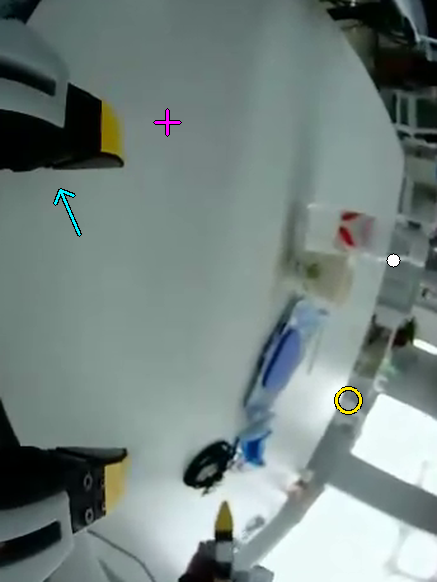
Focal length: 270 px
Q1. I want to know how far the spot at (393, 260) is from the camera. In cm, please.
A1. ~27.3 centimetres.

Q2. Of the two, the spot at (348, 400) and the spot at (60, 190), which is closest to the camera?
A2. The spot at (60, 190).

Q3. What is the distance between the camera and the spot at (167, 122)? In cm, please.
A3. ~17.6 centimetres.

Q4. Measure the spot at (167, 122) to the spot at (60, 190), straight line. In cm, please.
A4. ~9.5 centimetres.

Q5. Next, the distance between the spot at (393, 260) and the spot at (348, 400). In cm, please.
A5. ~292.8 centimetres.

